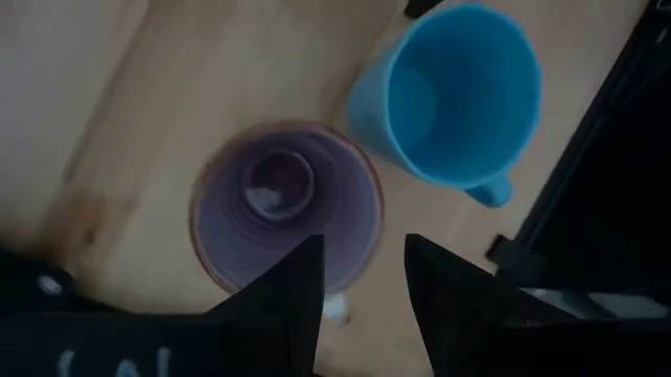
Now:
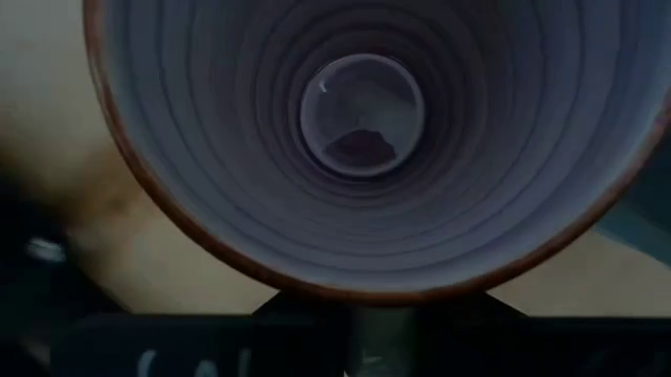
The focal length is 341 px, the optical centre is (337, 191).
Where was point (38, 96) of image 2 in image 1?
out of view
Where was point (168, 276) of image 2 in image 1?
[145, 274]
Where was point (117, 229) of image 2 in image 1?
[94, 254]
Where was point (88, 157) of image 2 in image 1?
[50, 209]
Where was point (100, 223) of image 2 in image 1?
[78, 254]
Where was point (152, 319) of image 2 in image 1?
on the gripper
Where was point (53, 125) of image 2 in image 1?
[10, 193]
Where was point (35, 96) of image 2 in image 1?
out of view
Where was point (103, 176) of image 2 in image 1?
[68, 220]
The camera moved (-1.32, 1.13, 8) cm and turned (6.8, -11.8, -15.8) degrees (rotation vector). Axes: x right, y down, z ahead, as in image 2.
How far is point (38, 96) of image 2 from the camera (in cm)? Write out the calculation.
In image 1: out of view, so can't triangulate
Depth ≈ 16.0 cm
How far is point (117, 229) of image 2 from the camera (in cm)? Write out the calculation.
In image 1: (94, 254)
Lens distortion: small
Corrected for the turn = (94, 254) rotated by (-6.8, 11.8, 15.8) degrees = (172, 233)
Shift in x = 172 − 117 = 55 px
Pixels from centre = 172 − 337 = -165 px
Depth = (focal length × move right − pixels from centre × move ahead) / shift = (341 × (-1.32) − (-165) × 8) / 55 = (-450.12 − (-1320)) / 55 = 869.88 / 55 = 15.8 cm
